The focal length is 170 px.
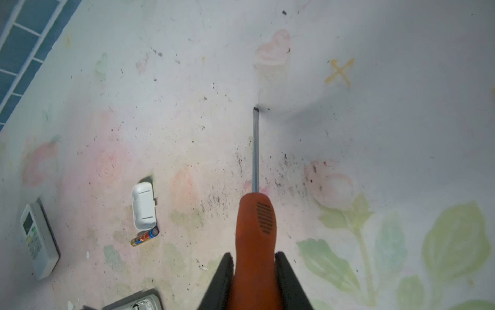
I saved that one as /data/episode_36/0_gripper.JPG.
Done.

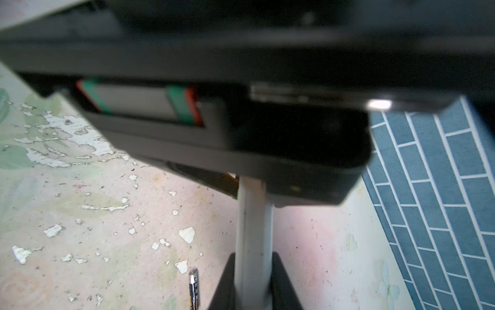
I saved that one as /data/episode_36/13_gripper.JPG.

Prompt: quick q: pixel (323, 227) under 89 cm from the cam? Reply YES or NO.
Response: YES.

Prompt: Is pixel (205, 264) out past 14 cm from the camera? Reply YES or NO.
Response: YES.

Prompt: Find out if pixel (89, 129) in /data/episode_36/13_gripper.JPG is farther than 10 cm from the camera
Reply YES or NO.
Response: YES.

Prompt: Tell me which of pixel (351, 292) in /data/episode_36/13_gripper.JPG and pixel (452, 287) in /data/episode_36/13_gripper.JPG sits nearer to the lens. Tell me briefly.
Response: The closer one is pixel (351, 292) in /data/episode_36/13_gripper.JPG.

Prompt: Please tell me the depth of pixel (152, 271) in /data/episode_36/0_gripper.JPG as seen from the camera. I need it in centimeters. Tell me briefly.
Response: Somewhere near 22.4 cm.

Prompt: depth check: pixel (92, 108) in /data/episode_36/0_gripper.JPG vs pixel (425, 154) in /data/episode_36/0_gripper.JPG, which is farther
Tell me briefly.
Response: Looks like pixel (92, 108) in /data/episode_36/0_gripper.JPG.

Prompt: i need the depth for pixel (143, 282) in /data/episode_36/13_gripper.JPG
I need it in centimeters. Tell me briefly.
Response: It's 19.8 cm away.

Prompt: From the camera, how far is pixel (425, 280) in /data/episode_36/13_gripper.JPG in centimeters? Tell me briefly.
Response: 50.2 cm from the camera.

